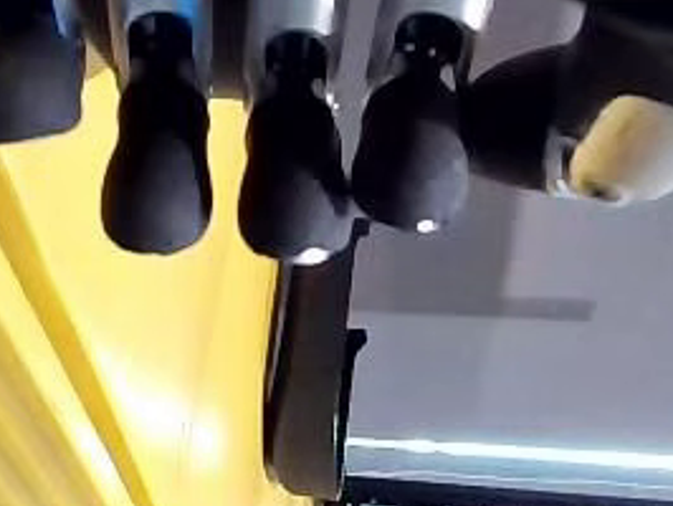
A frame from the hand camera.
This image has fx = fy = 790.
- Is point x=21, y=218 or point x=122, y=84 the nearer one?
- point x=122, y=84
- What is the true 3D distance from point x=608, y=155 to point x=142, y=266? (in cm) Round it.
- 14 cm
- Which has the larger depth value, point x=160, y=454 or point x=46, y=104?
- point x=160, y=454
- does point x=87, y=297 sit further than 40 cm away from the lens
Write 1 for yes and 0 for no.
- 0
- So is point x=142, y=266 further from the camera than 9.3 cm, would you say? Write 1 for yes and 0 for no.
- 1
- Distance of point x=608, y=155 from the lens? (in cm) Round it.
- 9 cm
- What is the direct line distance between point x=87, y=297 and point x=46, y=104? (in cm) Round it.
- 8 cm
